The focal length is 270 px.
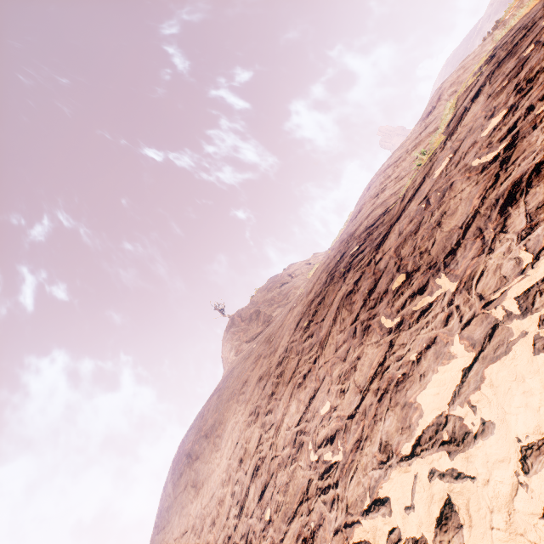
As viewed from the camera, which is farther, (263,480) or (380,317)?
(263,480)

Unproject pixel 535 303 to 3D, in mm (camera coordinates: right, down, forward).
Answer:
(2051, 249, 2121)

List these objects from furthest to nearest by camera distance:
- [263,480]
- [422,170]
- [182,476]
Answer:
1. [182,476]
2. [263,480]
3. [422,170]

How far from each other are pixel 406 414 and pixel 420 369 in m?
0.55

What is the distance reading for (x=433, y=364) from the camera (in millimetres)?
3082

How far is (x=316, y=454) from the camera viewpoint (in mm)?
5141

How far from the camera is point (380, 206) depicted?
9.87 meters

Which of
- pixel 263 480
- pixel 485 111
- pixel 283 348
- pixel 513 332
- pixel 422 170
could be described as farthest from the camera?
pixel 283 348

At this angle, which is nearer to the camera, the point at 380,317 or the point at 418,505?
the point at 418,505

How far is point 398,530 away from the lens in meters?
2.36

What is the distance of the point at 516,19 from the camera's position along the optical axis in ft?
24.2

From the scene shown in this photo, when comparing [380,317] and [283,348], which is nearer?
[380,317]

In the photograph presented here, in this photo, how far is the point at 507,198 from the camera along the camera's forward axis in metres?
3.29

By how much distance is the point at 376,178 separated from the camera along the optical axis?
40.9 feet

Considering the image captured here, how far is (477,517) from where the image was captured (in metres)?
1.73

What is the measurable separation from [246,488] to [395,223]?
9124mm

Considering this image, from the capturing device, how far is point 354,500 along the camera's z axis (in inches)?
130

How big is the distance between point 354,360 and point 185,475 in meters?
16.4

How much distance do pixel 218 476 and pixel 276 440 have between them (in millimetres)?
6942

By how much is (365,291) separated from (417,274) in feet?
6.02

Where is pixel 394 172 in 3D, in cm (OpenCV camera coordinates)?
(493, -398, 1092)

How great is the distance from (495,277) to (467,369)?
102cm

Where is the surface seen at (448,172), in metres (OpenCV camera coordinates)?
(3.37, -1.89, 5.20)
